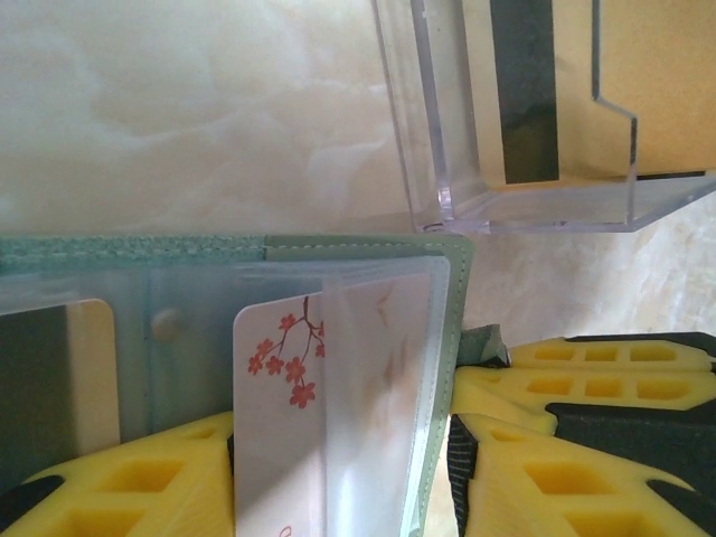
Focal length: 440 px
Q: How far away from the viewer does the marbled tabletop located at (169, 112) sit? No need to be exact. Answer in a sentence.
A: That's 8 cm.
Q: How far away from the viewer does the surface at (523, 336) sit? No need to be exact. Answer in a sentence.
A: That's 16 cm.
Q: How far away from the viewer does the blossom-printed card located at (281, 425) sit? No need to be exact. Answer in a sentence.
A: That's 8 cm.
